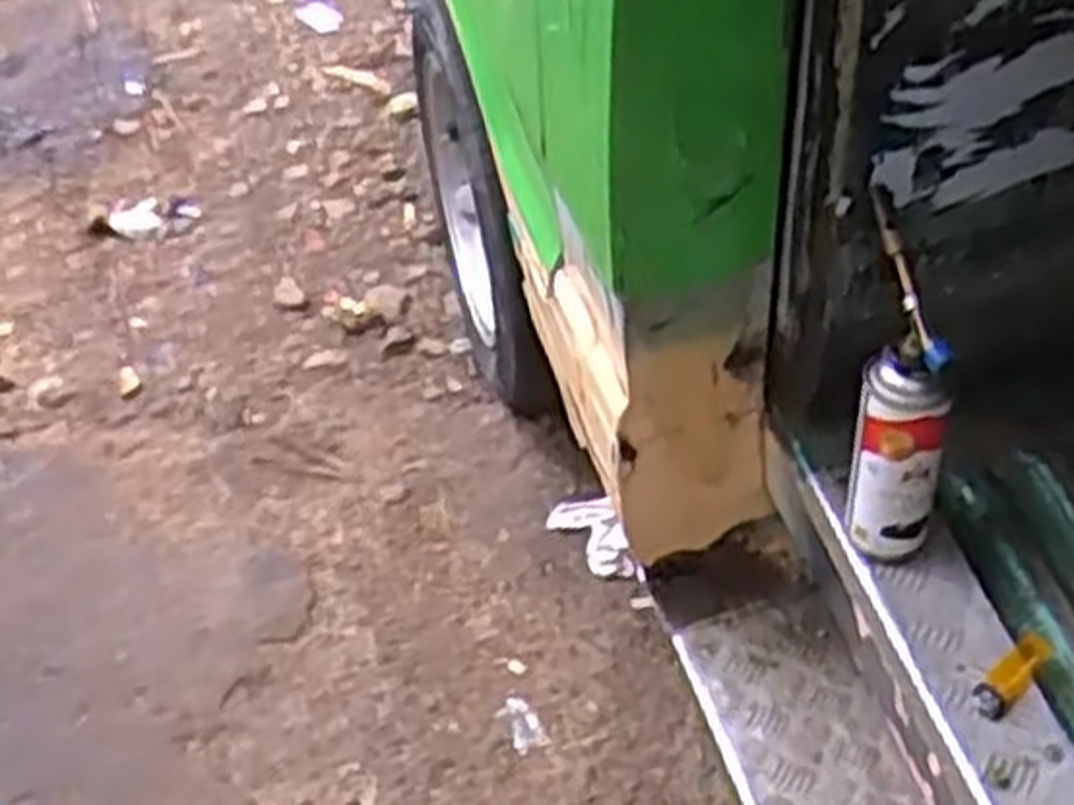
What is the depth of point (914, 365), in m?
0.989
